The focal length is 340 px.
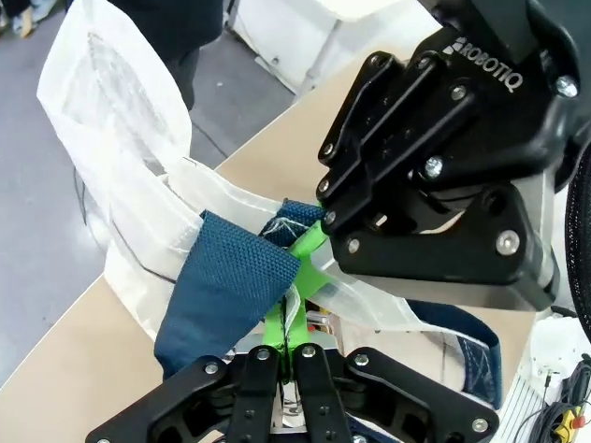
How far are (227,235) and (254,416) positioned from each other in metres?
0.060

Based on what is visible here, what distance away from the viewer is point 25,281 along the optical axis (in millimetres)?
1004

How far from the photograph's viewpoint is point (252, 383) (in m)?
0.092

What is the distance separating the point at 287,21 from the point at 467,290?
1.686 metres

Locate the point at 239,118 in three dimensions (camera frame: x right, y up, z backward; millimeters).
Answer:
(-272, 507, -1592)

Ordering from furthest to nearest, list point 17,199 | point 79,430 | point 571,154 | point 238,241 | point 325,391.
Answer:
point 17,199 > point 79,430 > point 238,241 > point 325,391 > point 571,154

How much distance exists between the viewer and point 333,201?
12.2 centimetres

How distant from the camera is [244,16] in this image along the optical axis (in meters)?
1.581

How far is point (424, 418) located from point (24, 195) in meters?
1.574

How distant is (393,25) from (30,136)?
5.360 ft

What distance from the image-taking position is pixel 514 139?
64 mm

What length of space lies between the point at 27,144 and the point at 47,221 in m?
0.417

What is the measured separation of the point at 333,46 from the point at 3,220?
1.513 m

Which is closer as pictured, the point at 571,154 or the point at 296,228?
the point at 571,154

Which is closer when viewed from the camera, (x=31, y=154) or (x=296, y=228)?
(x=296, y=228)

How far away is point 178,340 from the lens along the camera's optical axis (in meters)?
0.147

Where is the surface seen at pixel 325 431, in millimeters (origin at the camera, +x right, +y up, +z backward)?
(8, -53, -74)

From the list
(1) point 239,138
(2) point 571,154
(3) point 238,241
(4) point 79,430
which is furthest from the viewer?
(1) point 239,138

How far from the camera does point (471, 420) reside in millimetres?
72

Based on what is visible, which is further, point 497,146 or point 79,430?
point 79,430

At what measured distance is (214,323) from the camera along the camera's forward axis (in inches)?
5.27

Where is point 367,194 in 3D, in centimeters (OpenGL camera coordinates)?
(2.1, 0.8, -10.0)

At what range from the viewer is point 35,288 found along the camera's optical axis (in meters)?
1.012
